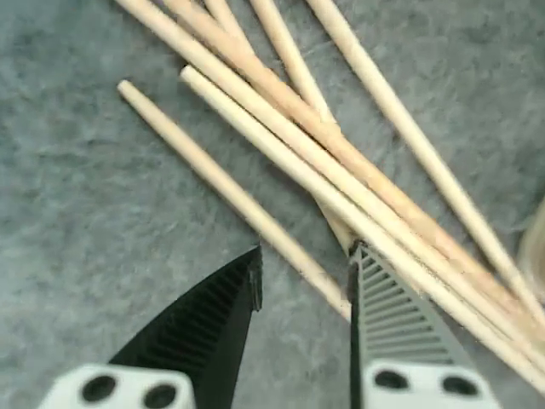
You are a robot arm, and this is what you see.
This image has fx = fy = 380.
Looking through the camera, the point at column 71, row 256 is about 12.3 cm away.
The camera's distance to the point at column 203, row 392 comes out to 7.9 cm.
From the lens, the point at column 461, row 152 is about 12.6 cm away.
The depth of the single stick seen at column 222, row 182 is 11.8 cm.
